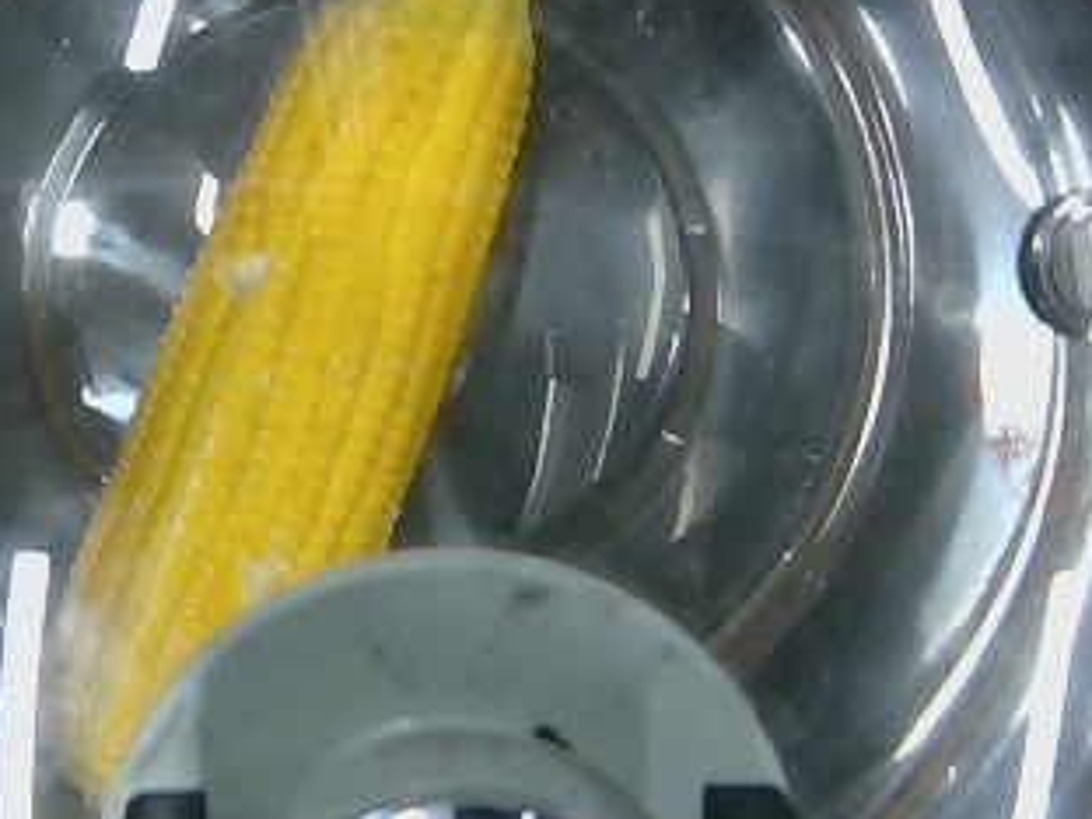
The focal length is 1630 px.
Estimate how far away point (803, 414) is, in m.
0.268
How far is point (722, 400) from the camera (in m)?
0.274
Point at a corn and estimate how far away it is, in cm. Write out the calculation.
Position in the image: (313, 334)
Edges: (195, 266), (449, 367)
Size in the image = sqrt((449 - 195)^2 + (367 - 266)^2) = 273 px
Actual size ≈ 4.5 cm
Depth = focal length * actual size / size in the image = 1630 * 4.5 / 273 = 26.9 cm
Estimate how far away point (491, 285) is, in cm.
27.0
